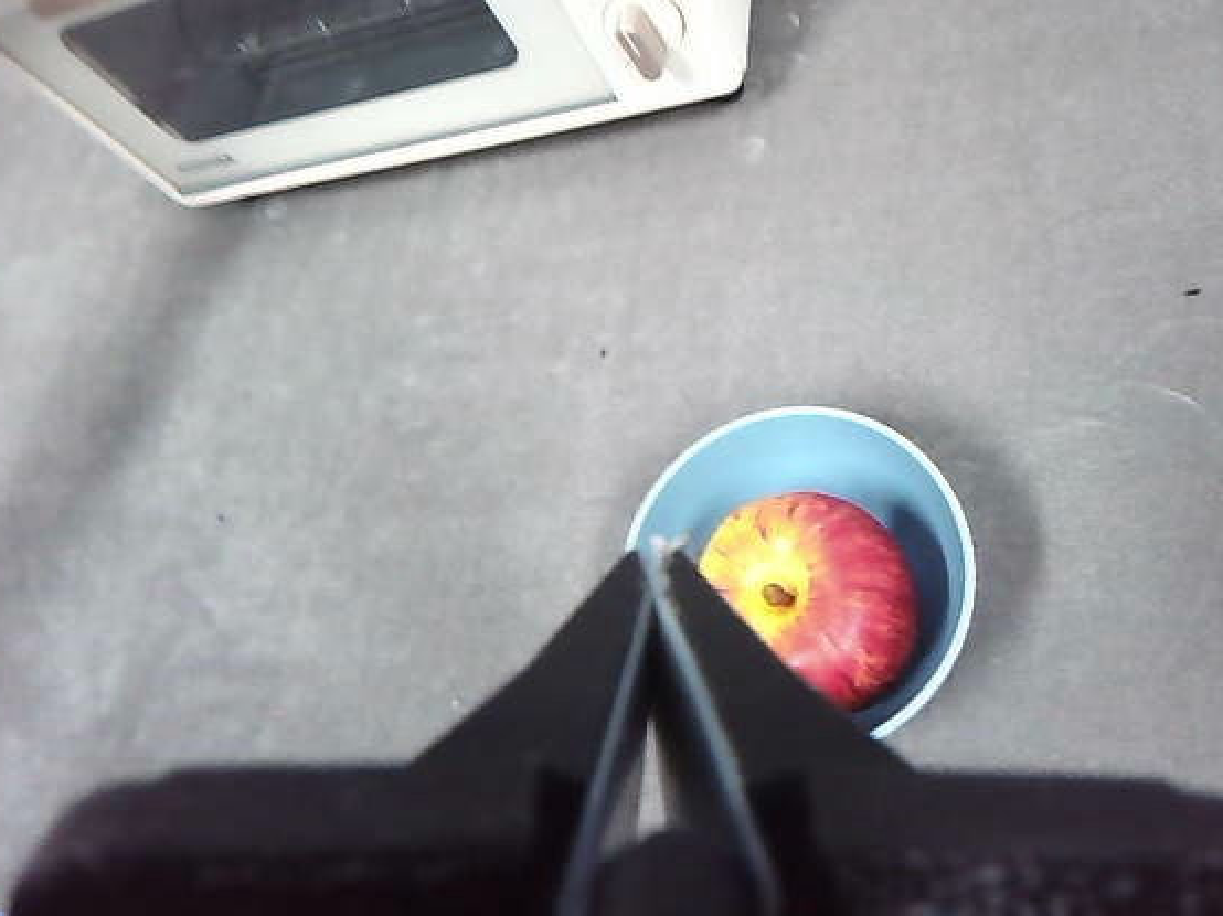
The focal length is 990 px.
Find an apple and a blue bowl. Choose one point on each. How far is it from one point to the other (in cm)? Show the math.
Apple: pixel (804, 563), depth ≈ 32.0 cm
Blue bowl: pixel (780, 451), depth ≈ 37.6 cm
Gap across the image ≈ 3.2 cm
Depth gap = 37.6 - 32.0 = 5.6 cm
Distance = √(gap across the image² + depth gap²) = √(3.2² + 5.6²) = 6.4 cm
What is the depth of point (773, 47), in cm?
52.5
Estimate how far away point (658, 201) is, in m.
0.504
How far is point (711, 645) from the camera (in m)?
0.100
